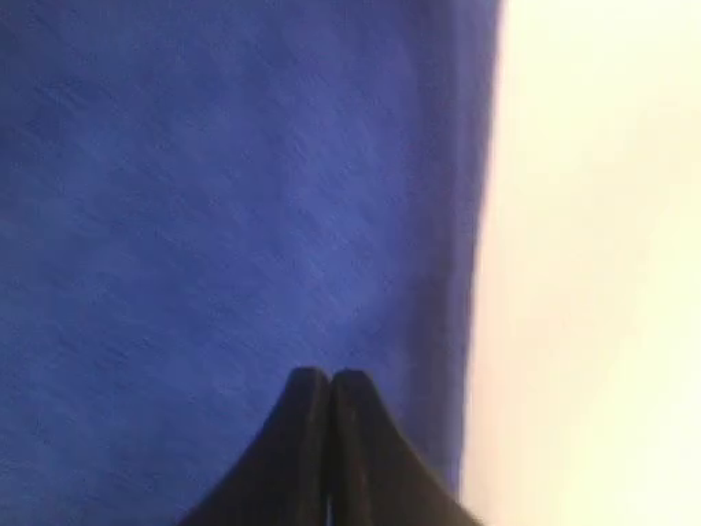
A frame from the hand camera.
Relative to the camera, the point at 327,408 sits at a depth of 10.1cm.
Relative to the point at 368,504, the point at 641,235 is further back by 8.8cm.
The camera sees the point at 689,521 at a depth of 17.9cm.
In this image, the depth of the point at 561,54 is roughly 15.6cm.
